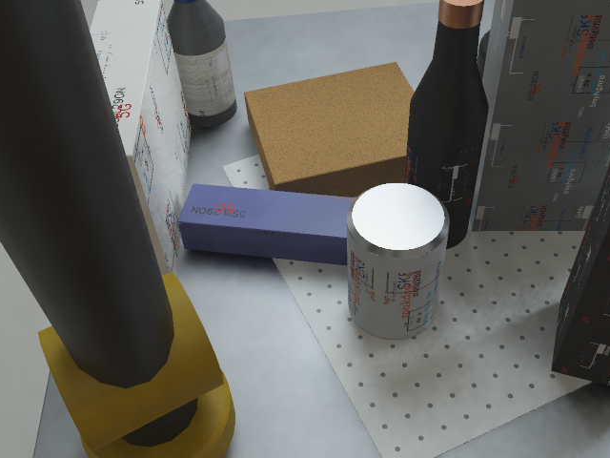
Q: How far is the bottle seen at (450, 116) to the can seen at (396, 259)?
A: Around 11.7 centimetres, point to point.
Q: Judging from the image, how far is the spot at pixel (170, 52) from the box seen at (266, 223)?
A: About 19.9 centimetres apart.
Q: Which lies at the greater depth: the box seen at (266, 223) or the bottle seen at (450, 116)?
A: The box is further away.
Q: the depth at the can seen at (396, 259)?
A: 48.0 centimetres from the camera.
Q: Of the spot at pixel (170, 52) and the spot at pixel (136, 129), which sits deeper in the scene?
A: The more distant is the spot at pixel (170, 52).
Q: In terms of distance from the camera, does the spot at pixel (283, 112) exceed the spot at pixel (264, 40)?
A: no
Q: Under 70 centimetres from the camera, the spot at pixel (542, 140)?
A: yes
